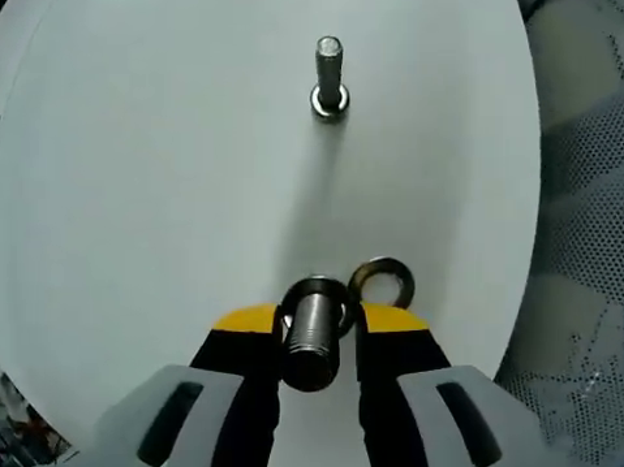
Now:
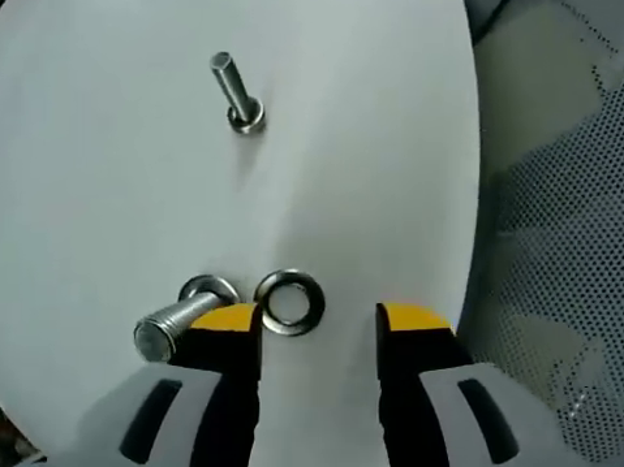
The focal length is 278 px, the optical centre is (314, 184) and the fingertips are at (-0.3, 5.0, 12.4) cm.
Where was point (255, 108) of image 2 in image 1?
[340, 94]
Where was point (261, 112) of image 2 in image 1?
[345, 96]
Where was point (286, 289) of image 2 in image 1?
[378, 276]
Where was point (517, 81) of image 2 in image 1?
[567, 63]
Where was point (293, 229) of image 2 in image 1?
[380, 218]
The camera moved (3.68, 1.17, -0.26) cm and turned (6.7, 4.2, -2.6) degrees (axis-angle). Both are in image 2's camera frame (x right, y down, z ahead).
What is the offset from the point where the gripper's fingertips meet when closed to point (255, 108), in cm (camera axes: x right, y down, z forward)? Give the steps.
Same point in image 1: (340, 94)
Lens distortion: small
Corrected for the turn = (340, 94) rotated by (-6.7, -4.2, 2.6) degrees = (322, 130)
Parallax in x = 322 - 255 = 67 px
Pixels from centre = 322 - 314 = 8 px
Depth = (focal length * move right - pixels from centre * move ahead) / parallax = (278 * 3.68 - 8 * (-0.26)) / 67 = (1023.04 - (-2.08)) / 67 = 1025.12 / 67 = 15.3 cm
Right of the camera: about -3.3 cm
Down from the camera: about -4.3 cm
From the fingertips = (right, down, depth) - fingertips = (-3.3, -4.3, 15.3) - (-0.3, 5.0, 12.4) = (-3.0, -9.3, 2.9) cm
If I closed now, would that point be between the fingertips? no
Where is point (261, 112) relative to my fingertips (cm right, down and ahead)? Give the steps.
Same point in image 1: (345, 96)
Lens distortion: small
Corrected for the turn = (345, 96) rotated by (-6.7, -4.2, 2.6) degrees = (327, 132)
Parallax in x = 327 - 261 = 66 px
Pixels from centre = 327 - 314 = 13 px
Depth = (focal length * move right - pixels from centre * move ahead) / parallax = (278 * 3.68 - 13 * (-0.26)) / 66 = (1023.04 - (-3.38)) / 66 = 1026.42 / 66 = 15.6 cm
Right of the camera: about -3.1 cm
Down from the camera: about -4.2 cm
From the fingertips = (right, down, depth) - fingertips = (-3.1, -4.2, 15.6) - (-0.3, 5.0, 12.4) = (-2.8, -9.2, 3.2) cm
If I closed now, would that point be between the fingertips? no
